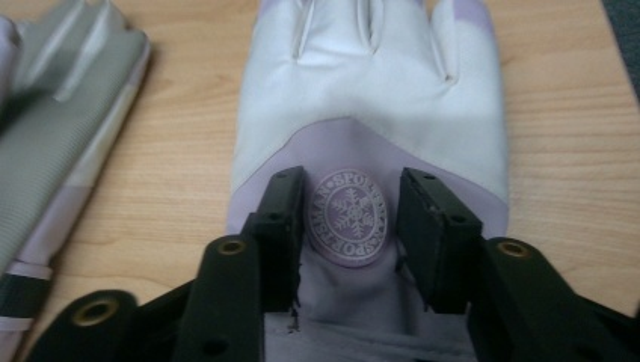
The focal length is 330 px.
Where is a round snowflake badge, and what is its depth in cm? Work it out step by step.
Pixel: (347, 217)
Edge pixels: (347, 169), (347, 266)
Apparent size = 266 - 169 = 97 px
True size ≈ 2.8 cm
Depth = focal length · true size / apparent size = 330 · 2.8 / 97 = 9.5 cm
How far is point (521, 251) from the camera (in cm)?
6.6
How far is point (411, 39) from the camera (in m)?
0.127
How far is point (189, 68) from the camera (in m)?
0.195
